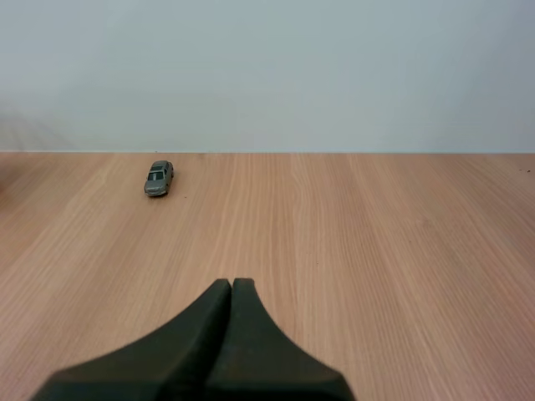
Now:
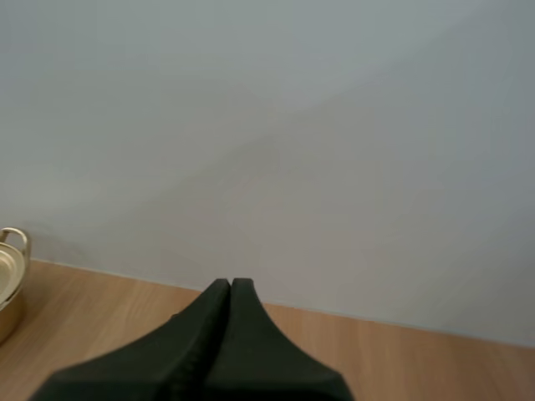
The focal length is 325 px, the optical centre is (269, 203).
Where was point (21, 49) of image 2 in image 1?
out of view
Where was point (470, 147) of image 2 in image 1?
out of view
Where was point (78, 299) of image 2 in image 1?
[52, 172]
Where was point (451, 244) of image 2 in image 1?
[427, 31]
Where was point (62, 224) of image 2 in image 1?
[20, 94]
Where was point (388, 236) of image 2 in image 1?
[362, 35]
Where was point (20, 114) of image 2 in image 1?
out of view
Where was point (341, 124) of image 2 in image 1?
out of view
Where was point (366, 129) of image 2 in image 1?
out of view
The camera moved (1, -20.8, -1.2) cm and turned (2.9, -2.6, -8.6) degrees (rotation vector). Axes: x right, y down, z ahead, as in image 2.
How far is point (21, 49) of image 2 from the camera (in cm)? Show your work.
In image 1: out of view, so can't triangulate
Estimated depth ≈ 34.2 cm
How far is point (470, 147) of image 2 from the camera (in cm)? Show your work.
In image 1: out of view, so can't triangulate
Estimated depth ≈ 33.2 cm
